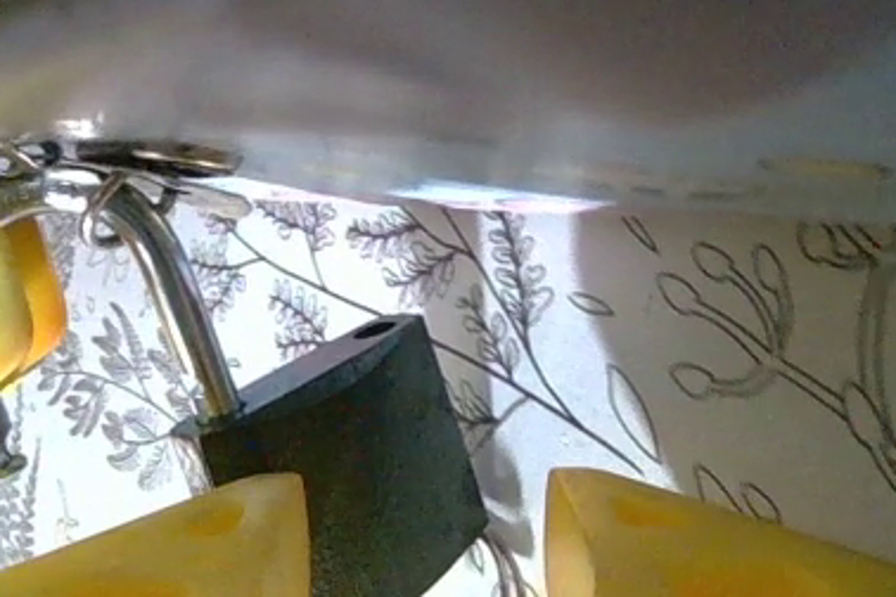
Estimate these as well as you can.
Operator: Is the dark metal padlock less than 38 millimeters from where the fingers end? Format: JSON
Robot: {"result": true}
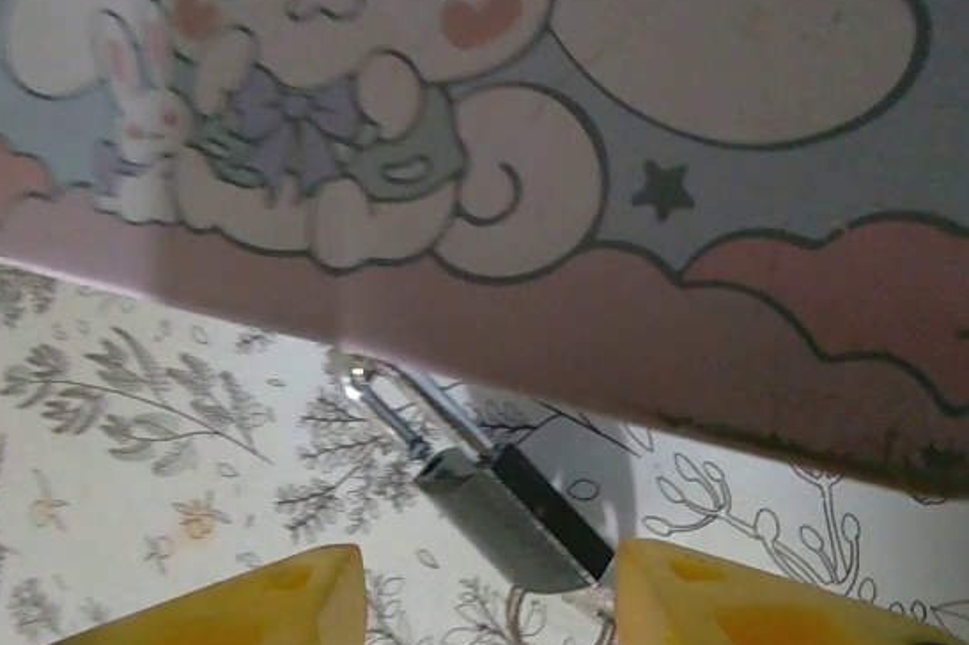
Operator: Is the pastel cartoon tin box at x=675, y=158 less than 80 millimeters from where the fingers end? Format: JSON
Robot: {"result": true}
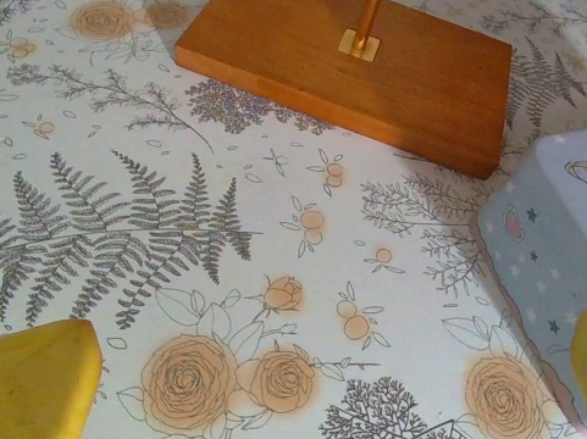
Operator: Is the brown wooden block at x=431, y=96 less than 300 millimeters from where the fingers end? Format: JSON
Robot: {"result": true}
